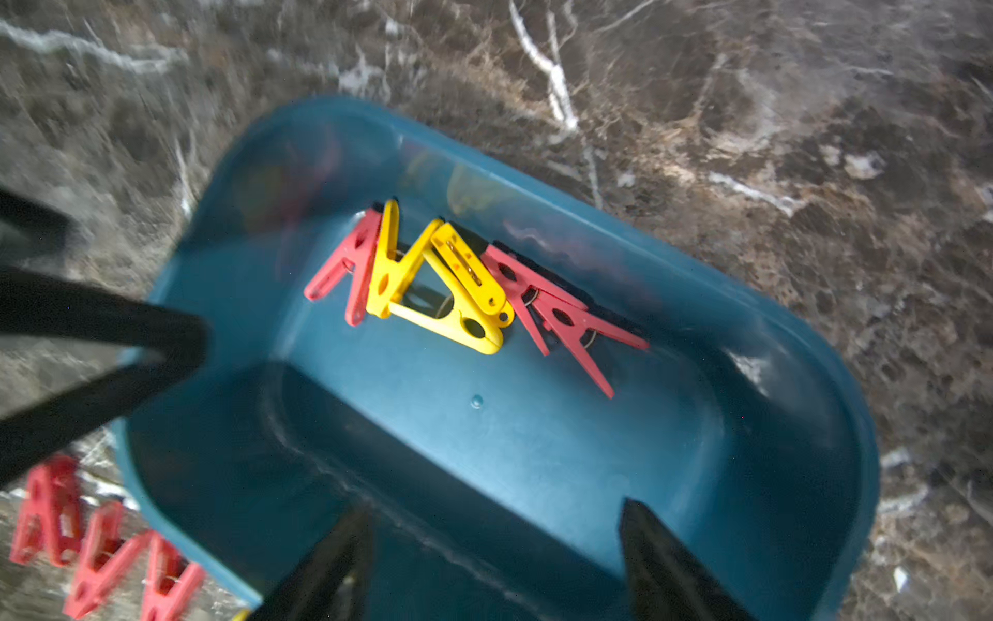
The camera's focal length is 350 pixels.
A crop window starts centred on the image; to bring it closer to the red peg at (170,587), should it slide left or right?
Left
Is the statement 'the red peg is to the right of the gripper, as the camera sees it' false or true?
False
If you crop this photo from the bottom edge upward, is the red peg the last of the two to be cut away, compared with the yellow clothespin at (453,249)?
No
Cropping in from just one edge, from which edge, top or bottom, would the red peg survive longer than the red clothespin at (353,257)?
Top
